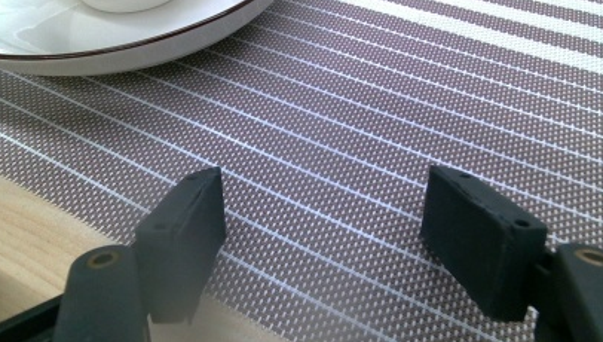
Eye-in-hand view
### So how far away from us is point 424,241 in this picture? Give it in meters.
0.106 m

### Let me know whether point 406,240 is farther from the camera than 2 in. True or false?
true

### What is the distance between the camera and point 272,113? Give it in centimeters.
13.2 cm

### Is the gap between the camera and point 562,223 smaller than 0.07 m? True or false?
false

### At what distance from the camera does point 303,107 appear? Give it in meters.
0.133 m

